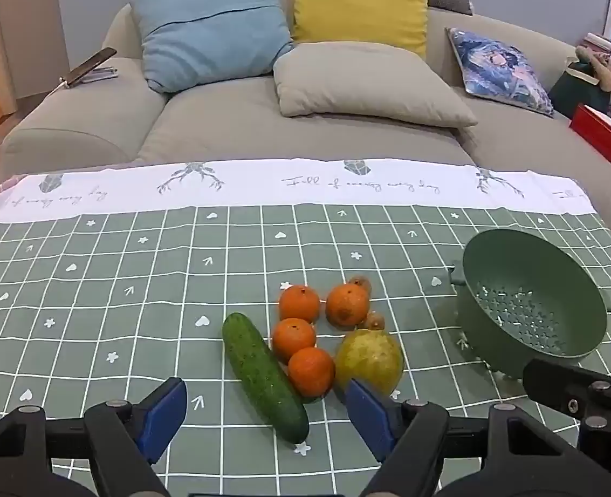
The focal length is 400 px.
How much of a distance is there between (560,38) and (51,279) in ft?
6.619

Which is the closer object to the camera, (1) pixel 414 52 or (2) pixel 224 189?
(2) pixel 224 189

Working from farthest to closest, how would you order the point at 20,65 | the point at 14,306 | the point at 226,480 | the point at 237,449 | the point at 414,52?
1. the point at 20,65
2. the point at 414,52
3. the point at 14,306
4. the point at 237,449
5. the point at 226,480

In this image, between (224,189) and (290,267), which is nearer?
(290,267)

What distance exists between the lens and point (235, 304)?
1.472ft

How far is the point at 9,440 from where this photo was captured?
0.212ft

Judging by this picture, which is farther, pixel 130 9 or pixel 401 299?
pixel 130 9

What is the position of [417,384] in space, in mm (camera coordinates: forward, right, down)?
(382, 116, 135)

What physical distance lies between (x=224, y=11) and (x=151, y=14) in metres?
0.224

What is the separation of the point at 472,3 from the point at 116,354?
1.678m

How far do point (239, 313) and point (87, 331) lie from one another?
17.9cm

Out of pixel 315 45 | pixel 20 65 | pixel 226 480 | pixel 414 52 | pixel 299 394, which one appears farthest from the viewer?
pixel 20 65

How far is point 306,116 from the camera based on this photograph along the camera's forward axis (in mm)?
858

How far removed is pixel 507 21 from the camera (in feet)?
4.348

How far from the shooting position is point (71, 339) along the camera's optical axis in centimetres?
38.7

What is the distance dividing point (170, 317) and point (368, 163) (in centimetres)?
47.1

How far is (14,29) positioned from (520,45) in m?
2.900

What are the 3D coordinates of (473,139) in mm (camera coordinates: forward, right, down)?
(900, 411, -271)

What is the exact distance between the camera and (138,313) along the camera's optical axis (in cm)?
42.4

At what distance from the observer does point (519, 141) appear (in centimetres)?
90.9

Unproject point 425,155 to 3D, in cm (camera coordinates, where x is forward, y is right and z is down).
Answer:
(79.2, 24.9, -19.5)

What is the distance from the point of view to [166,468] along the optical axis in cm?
29.1

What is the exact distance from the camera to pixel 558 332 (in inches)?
17.11
